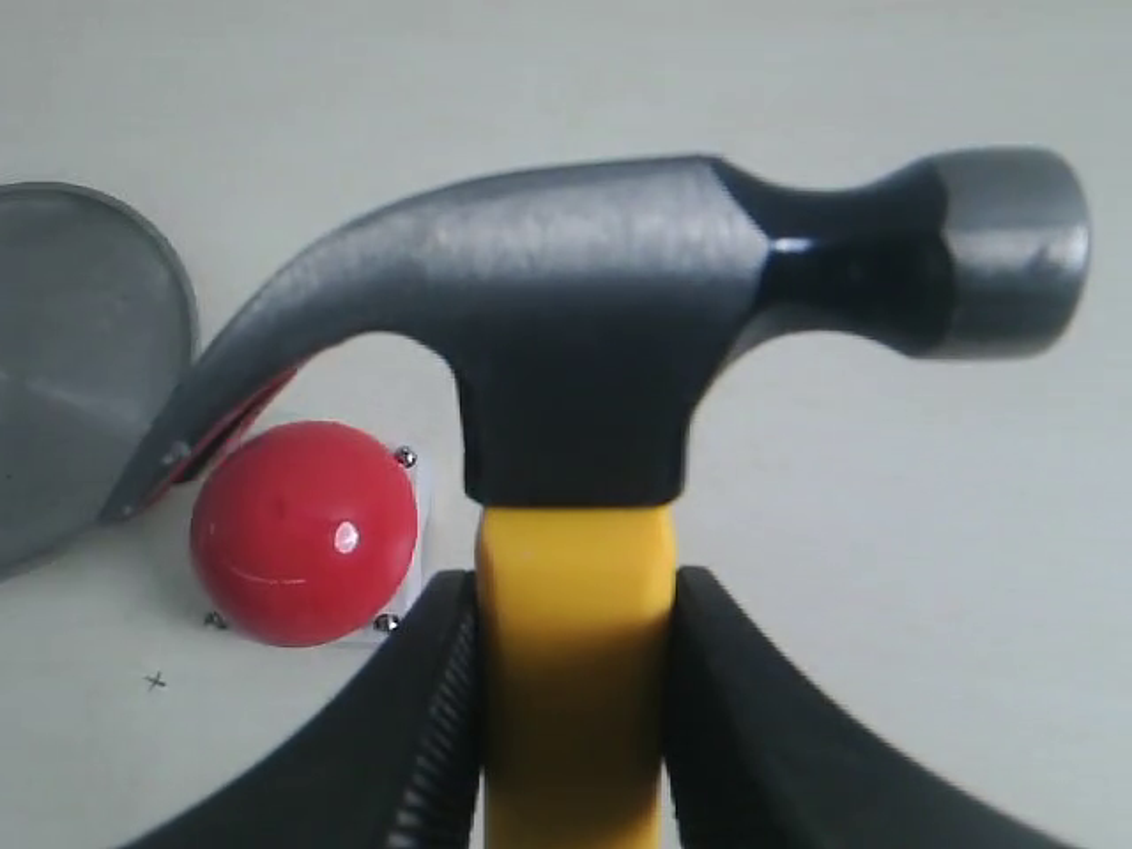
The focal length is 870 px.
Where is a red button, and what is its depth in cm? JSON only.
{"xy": [303, 531], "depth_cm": 33.6}
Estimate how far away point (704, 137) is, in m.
0.454
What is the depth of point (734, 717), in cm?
8.0
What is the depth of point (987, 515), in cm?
37.7
